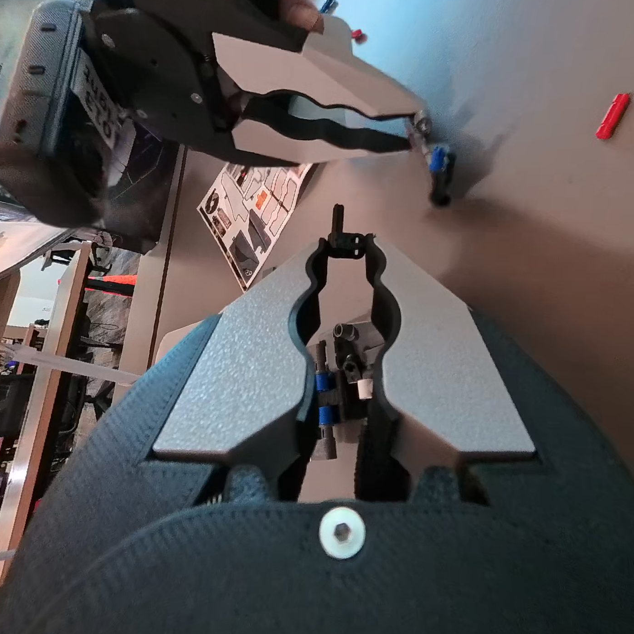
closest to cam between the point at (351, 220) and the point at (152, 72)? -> The point at (152, 72).
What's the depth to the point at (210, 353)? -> 8.6 centimeters.
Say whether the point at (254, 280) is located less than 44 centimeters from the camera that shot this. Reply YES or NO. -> YES.
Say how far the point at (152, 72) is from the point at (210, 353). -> 16.7 centimeters.
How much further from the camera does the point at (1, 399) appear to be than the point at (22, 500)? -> 157.3 centimeters.
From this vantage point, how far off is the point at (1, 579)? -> 133.2 centimeters.
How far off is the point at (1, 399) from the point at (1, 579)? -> 214.4 centimeters.
